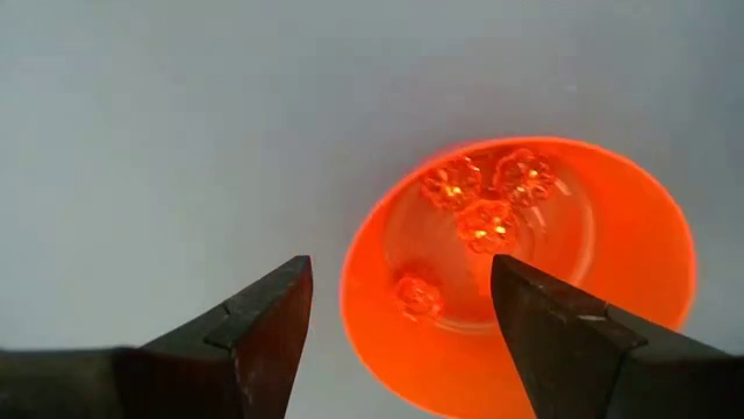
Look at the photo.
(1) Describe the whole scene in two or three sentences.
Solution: A bright orange, round, bowl-like container sits on a plain grey surface, with a few small, shiny, flower-shaped pieces inside it. Two dark gripper fingers reach in from the bottom of the view, one of them overlapping the container.
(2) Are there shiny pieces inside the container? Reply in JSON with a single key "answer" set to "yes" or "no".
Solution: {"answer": "yes"}
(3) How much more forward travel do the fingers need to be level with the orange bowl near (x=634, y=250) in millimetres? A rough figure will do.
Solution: 30 mm from the fingertips.
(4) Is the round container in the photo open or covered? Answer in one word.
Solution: Open
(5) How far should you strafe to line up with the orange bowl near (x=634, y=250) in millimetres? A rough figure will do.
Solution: Best guess: 88 mm right.
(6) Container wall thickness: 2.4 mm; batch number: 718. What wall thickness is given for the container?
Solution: 2.4 mm
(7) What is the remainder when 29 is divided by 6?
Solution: The remainder is 5.
